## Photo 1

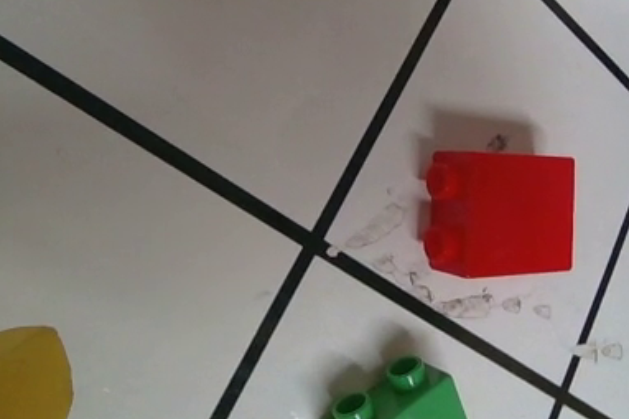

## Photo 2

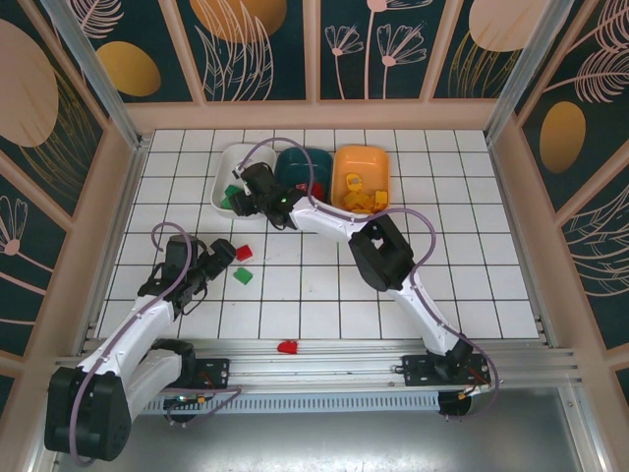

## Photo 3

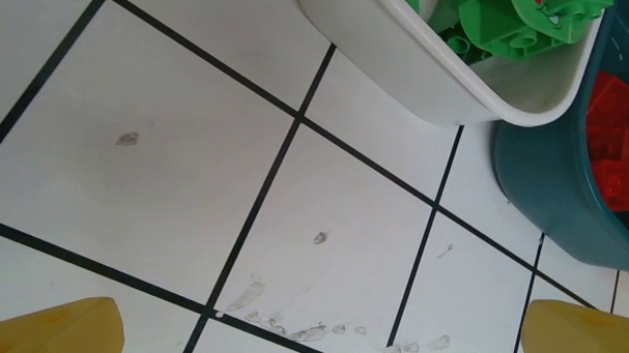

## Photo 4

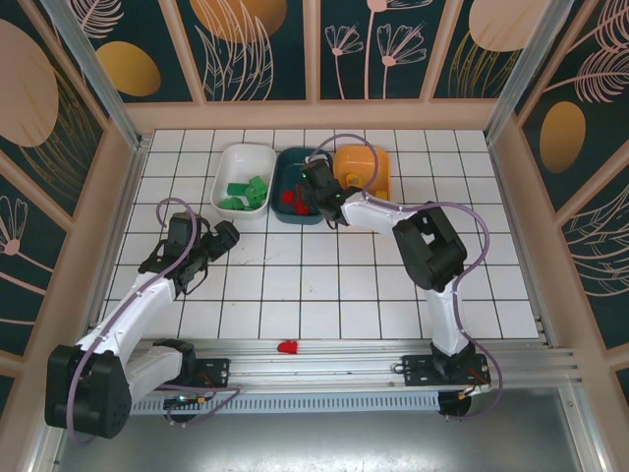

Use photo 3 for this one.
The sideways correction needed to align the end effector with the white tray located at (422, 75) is 4.7 cm to the right.
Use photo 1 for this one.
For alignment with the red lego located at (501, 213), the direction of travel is right.
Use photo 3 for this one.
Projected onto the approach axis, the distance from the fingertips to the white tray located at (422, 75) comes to 12.3 cm.
